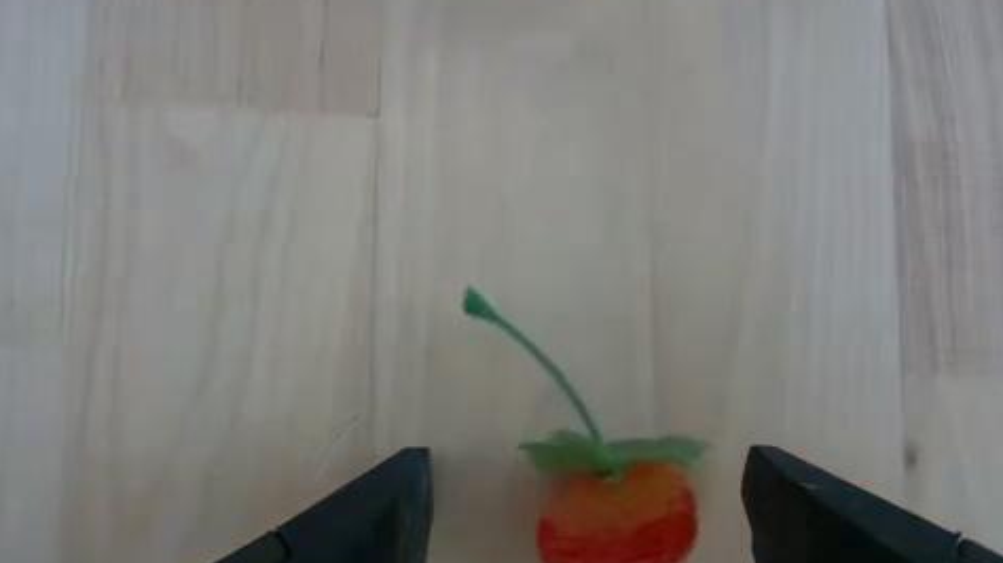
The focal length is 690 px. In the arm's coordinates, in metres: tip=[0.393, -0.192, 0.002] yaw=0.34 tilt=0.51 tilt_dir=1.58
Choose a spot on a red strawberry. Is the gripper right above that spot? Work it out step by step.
Red strawberry: pixel (614, 532)
Where the gripper would land: (571, 478)
Error right in the image: about 0.003 m
Error up in the image: about -0.007 m
Image right, in the arm's axes = (cos(yaw), sin(yaw)) = (cos(0.34), sin(0.34)) = (0.943, 0.333)
Image up, in the arm's axes = (-sin(yaw), cos(yaw)) = (-0.333, 0.943)
Move = error right * image right + error up * image up = 0.003 * (0.943, 0.333) + (-0.007) * (-0.333, 0.943) = (0.005, -0.006) m
Goal = tip + move = (0.393, -0.192) + (0.005, -0.006) = (0.398, -0.198) m
Length of the move = sqrt(0.005^2 + (-0.006)^2) = 0.008 m
Lined up (within 0.02 m)? 0.008 < 0.02, so yes
